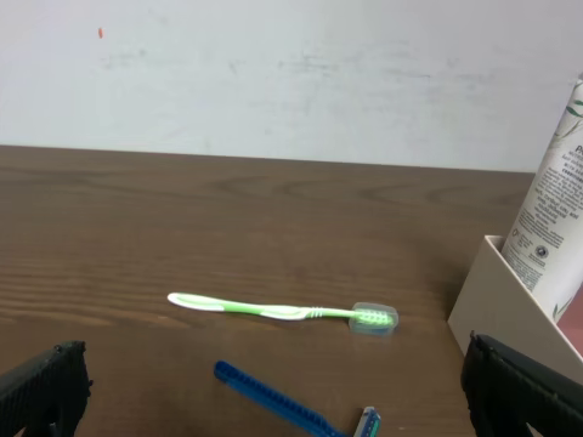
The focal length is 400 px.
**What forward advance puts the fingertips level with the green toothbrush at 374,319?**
The remaining forward travel before the fingers are even with the green toothbrush at 374,319 is 17.7 centimeters.

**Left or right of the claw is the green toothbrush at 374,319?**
To center on the green toothbrush at 374,319, the arm must translate right.

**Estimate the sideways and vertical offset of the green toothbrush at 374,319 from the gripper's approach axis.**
Aligning the claw with the green toothbrush at 374,319 in the gripper's own frame takes 8.6 centimeters right and 13.8 centimeters down.

